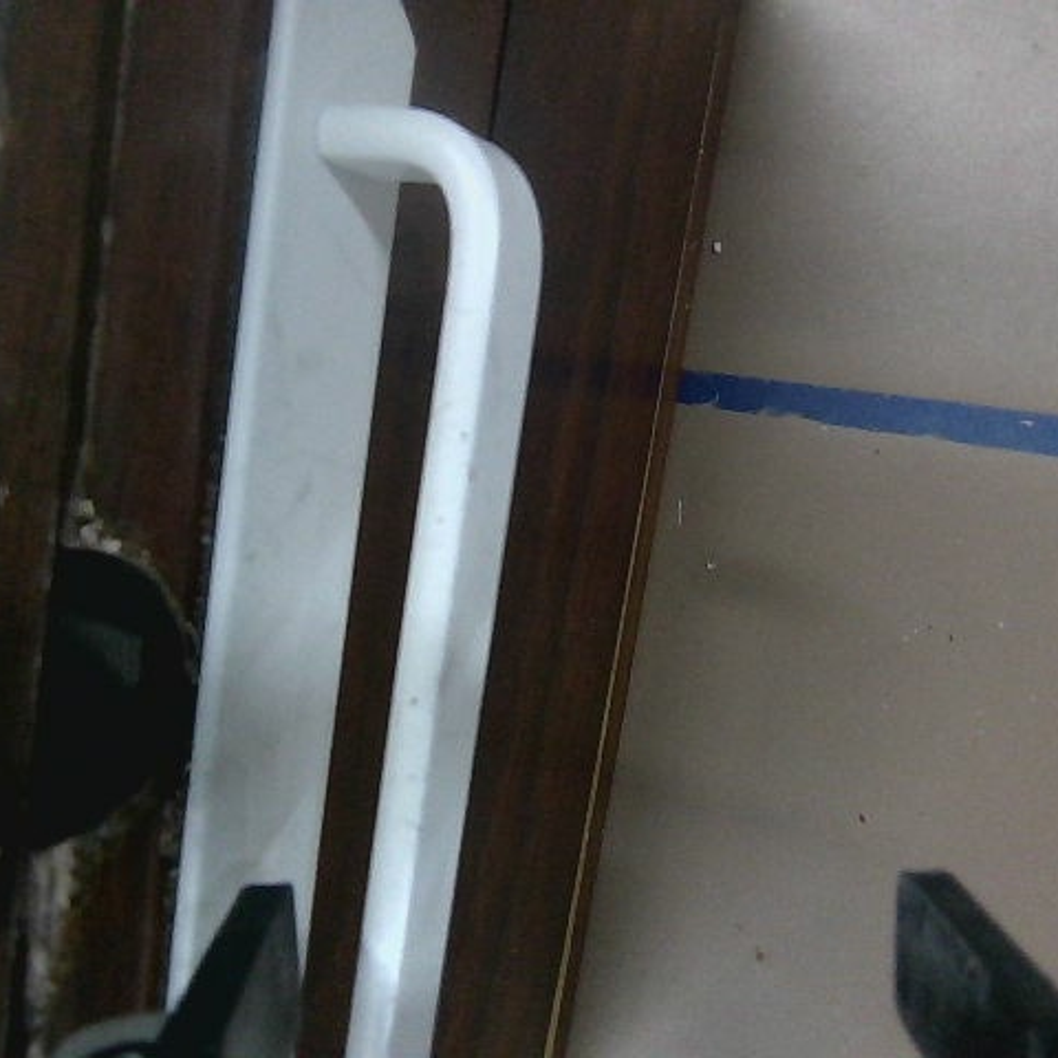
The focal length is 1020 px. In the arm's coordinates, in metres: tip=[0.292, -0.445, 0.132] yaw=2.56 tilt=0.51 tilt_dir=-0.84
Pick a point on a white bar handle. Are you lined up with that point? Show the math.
White bar handle: at (441, 549)
Where the gripper would land: (795, 751)
Gap right in the image ≈ -0.006 m
Gap up in the image ≈ 0.056 m
Image right, in the arm's axes = (cos(yaw), sin(yaw)) = (cos(2.56), sin(2.56)) = (-0.836, 0.549)
Image up, in the arm's axes = (-sin(yaw), cos(yaw)) = (-0.549, -0.836)
Move = gap right * image right + gap up * image up = -0.006 * (-0.836, 0.549) + 0.056 * (-0.549, -0.836) = (-0.026, -0.050) m
Goal = tip + move = (0.292, -0.445) + (-0.026, -0.050) = (0.266, -0.495) m
Length of the move = sqrt((-0.026)^2 + (-0.050)^2) = 0.056 m
Lined up (within 0.02 m)? 0.056 >= 0.02, so no
